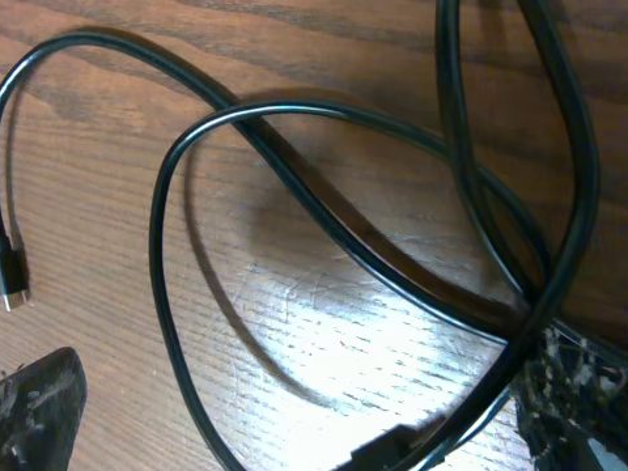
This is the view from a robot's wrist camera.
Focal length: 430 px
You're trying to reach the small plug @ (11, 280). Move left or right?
left
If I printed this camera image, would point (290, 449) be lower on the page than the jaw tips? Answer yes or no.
yes
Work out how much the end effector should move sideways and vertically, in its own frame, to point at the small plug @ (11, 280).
left 117 mm / down 22 mm
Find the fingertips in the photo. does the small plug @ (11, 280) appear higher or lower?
higher
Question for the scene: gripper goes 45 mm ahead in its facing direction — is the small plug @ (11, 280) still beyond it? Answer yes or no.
yes
